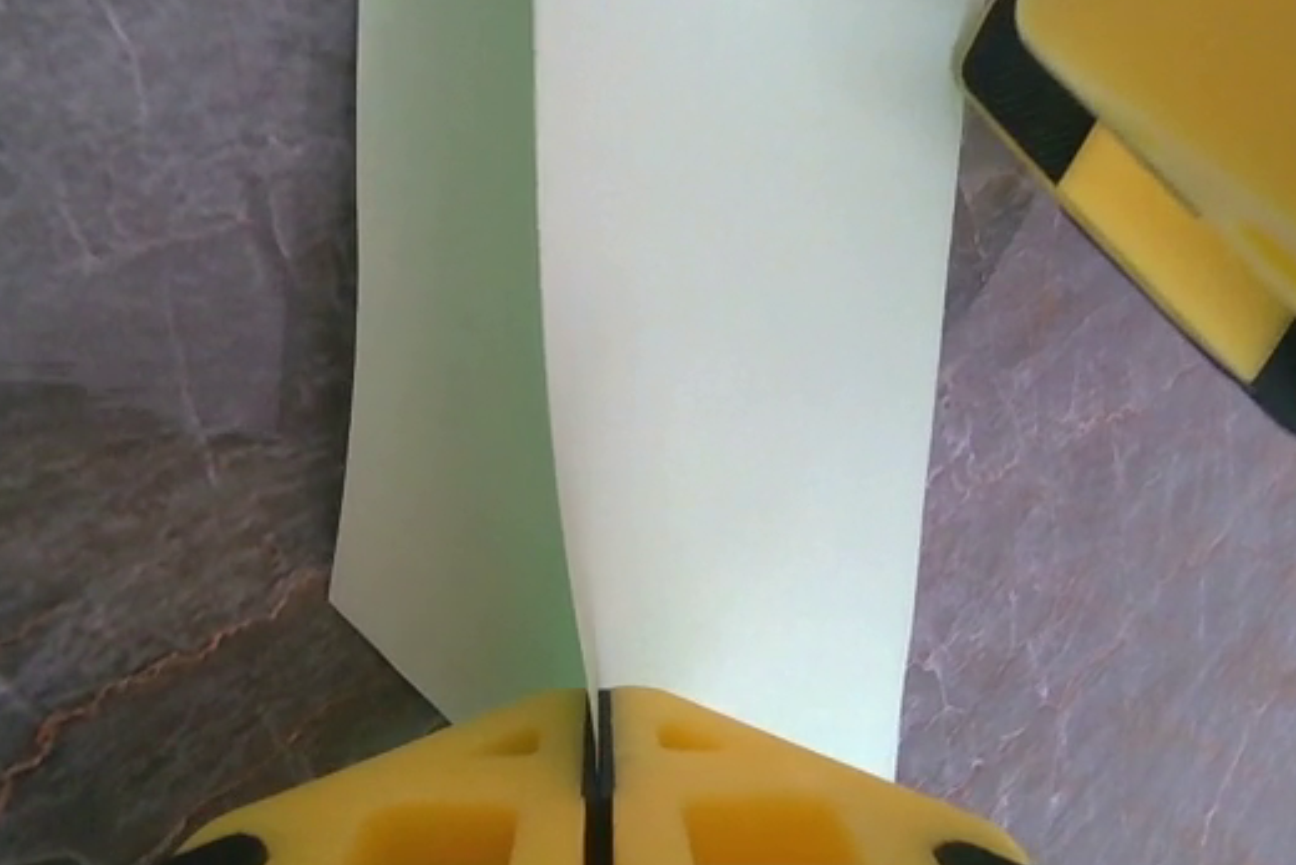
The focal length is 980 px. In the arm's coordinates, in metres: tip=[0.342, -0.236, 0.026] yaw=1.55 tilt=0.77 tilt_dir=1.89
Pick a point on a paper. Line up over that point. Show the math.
Paper: pixel (721, 270)
Where the gripper would land: (517, 685)
Error right in the image ~ 0.031 m
Error up in the image ~ 0.041 m
Image right, in the arm's axes = (cos(yaw), sin(yaw)) = (cos(1.55), sin(1.55)) = (0.021, 1.000)
Image up, in the arm's axes = (-sin(yaw), cos(yaw)) = (-1.000, 0.021)
Move = error right * image right + error up * image up = 0.031 * (0.021, 1.000) + 0.041 * (-1.000, 0.021) = (-0.040, 0.032) m
New position = tip + move = (0.342, -0.236) + (-0.040, 0.032) = (0.302, -0.204) m
Distance to move = sqrt((-0.040)**2 + 0.032**2) = 0.051 m
Lined up already (within 0.02 m)? 0.051 >= 0.02, so no
